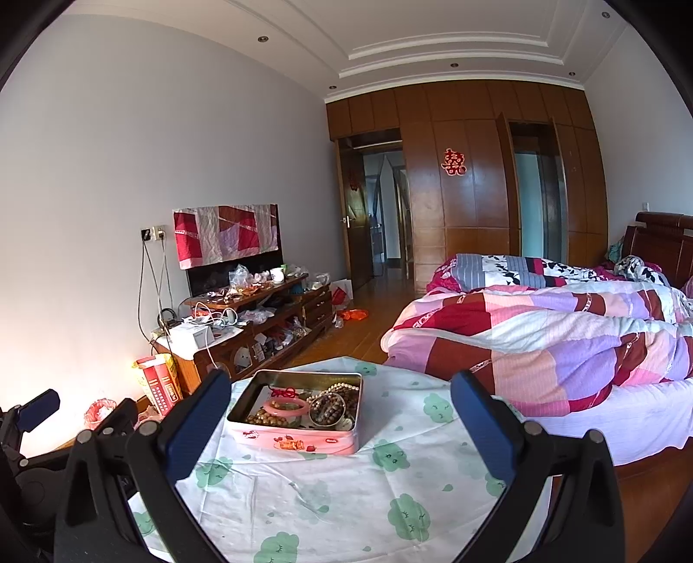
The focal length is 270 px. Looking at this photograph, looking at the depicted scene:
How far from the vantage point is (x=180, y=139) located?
4.426ft

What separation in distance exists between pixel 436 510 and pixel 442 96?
139.90 inches

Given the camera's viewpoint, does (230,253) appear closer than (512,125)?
Yes

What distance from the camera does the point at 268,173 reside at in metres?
2.180

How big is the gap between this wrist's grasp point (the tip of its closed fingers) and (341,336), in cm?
208.8

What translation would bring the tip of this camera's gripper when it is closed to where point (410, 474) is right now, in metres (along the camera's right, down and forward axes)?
(0.090, 0.191, 0.144)

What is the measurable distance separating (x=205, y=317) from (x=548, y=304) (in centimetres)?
165.9

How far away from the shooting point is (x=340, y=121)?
3019 mm

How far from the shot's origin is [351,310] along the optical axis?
8.635 ft

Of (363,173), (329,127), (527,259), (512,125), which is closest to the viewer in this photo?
(527,259)

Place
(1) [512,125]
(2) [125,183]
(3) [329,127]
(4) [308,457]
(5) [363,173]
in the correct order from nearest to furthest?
1. (4) [308,457]
2. (2) [125,183]
3. (1) [512,125]
4. (3) [329,127]
5. (5) [363,173]

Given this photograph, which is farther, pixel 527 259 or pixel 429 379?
pixel 527 259

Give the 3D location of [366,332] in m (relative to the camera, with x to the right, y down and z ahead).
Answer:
(0.234, 0.313, 2.229)

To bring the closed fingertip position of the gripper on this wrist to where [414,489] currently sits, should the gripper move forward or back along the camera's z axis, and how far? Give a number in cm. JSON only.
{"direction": "forward", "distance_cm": 11.8}

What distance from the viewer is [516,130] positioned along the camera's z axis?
7.559 feet

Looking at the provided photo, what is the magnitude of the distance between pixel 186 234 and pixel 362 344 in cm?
146.8

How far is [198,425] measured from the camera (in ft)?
0.251

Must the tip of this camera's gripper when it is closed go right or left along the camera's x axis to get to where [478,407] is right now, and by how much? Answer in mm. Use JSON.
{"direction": "right", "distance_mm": 50}

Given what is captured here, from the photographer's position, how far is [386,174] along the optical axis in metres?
4.083

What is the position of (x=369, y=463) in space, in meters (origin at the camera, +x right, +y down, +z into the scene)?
(0.041, 0.225, 0.304)

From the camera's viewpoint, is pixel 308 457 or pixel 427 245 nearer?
pixel 308 457

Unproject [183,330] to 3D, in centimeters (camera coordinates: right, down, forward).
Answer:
(-77.5, 17.7, 116.3)

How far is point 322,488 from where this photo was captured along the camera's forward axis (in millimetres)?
268

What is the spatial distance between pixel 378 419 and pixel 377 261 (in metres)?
4.234

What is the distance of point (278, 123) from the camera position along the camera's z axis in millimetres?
2225

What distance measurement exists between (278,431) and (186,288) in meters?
1.520

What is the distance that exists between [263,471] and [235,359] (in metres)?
1.220
